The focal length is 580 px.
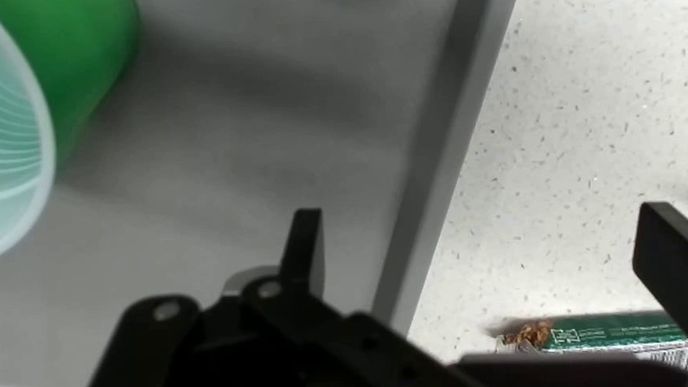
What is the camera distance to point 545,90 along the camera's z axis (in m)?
0.27

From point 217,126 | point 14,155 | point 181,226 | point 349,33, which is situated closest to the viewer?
point 14,155

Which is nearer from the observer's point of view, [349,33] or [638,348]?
[349,33]

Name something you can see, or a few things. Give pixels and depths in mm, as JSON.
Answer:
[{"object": "grey tray", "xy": [254, 123], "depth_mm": 274}, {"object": "green-and-white wrapped bar", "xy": [604, 332], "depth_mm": 318}]

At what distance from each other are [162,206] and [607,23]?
0.23 metres

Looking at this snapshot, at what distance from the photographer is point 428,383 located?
0.267 feet

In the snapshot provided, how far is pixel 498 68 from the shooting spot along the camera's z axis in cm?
26.1

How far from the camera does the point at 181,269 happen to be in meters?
0.32

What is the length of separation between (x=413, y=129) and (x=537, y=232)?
0.304 ft

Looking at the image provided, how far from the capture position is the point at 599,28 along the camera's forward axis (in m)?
0.25

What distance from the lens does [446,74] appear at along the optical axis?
0.26 metres

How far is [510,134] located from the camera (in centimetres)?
27.8

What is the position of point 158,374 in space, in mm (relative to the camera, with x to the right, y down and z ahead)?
(-28, 28, 92)

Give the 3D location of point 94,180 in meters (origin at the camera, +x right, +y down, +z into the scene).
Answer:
(-0.122, -0.007, 0.291)

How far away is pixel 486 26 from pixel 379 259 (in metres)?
0.14

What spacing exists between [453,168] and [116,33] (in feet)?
0.50

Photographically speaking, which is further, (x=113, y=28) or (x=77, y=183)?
(x=77, y=183)

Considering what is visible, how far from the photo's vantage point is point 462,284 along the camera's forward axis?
32.3 cm
